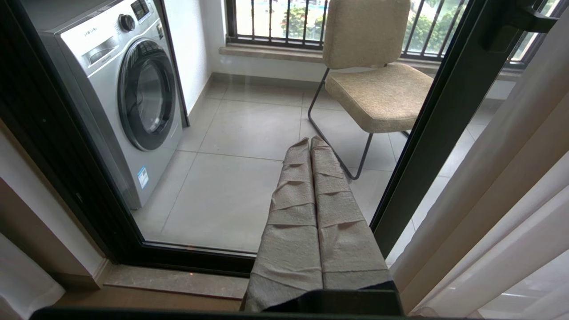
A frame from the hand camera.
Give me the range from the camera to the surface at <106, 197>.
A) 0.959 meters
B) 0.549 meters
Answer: A) 0.959 meters
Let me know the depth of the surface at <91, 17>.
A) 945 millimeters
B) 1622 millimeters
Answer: A) 945 millimeters
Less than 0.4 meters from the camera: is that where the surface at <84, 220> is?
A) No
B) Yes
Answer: A) No
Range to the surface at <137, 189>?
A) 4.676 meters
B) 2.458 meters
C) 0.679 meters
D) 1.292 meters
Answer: D) 1.292 meters
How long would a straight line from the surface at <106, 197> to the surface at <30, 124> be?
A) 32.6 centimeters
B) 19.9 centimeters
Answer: A) 32.6 centimeters
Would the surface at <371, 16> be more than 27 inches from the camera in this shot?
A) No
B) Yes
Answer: B) Yes
